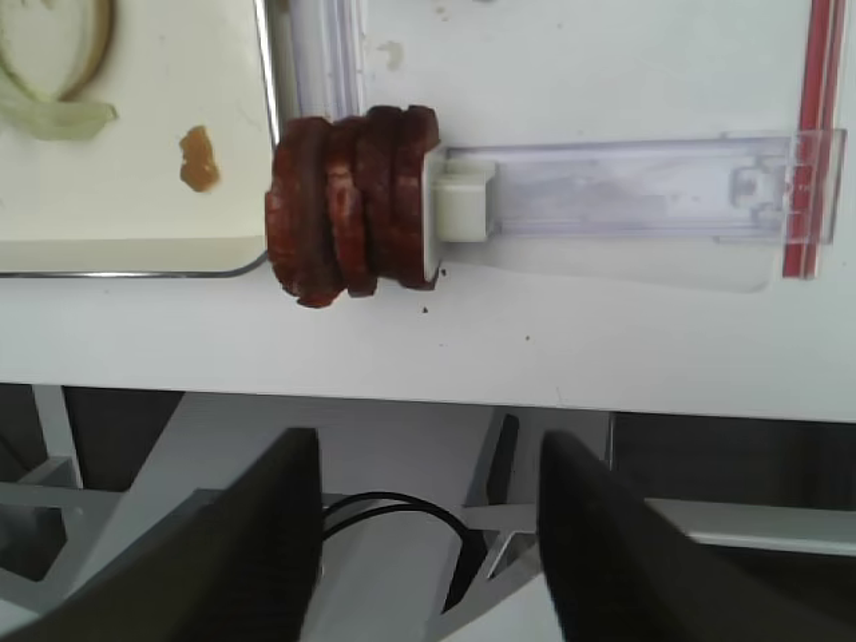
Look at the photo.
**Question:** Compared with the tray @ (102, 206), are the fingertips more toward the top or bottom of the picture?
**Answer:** bottom

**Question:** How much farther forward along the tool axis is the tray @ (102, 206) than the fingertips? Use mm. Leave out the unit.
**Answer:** 169

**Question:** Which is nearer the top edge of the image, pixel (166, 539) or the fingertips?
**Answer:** the fingertips

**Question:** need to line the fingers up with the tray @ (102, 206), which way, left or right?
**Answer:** left

